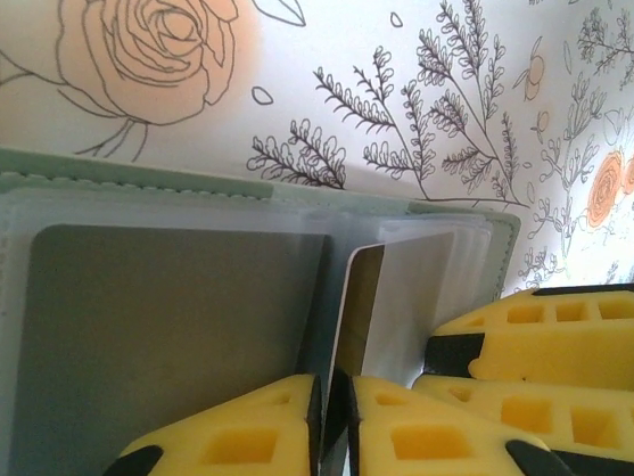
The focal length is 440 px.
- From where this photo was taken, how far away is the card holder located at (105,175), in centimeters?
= 6.6
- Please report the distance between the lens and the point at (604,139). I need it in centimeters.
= 19.3
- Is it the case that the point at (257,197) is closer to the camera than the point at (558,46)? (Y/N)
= Y
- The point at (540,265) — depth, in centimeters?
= 18.6
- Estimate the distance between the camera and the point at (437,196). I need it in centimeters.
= 12.4
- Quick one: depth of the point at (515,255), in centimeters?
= 16.8
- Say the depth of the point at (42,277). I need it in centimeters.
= 5.9
